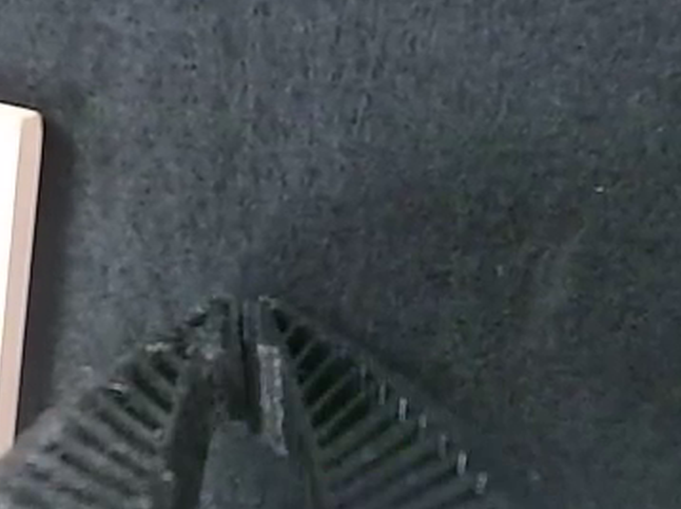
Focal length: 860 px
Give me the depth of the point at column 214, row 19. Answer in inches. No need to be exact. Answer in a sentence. The point at column 214, row 19 appears at a camera distance of 4 inches.
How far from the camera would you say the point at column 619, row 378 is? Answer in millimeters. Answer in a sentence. Measured from the camera, the point at column 619, row 378 is 126 millimeters away.
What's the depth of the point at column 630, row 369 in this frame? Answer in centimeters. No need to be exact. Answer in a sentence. The point at column 630, row 369 lies at roughly 13 centimeters from the camera.
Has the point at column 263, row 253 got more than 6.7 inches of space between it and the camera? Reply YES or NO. NO
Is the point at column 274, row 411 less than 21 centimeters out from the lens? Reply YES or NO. YES
